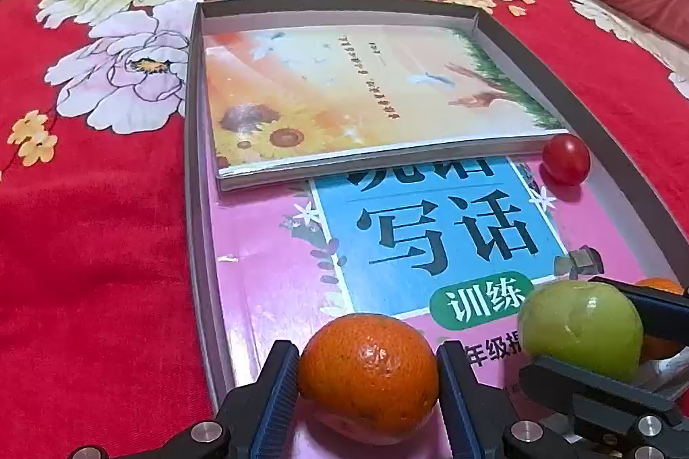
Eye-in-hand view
If this shot were printed on clear film and looked at from the front, would the orange at pixel (370, 372) appear on the left or right of the red tomato at pixel (565, 156)?
Answer:
left
To keep a tool well away from the red tomato at pixel (565, 156), on which side of the orange at pixel (370, 372) should it wait, left or right in the image?
Answer:
left
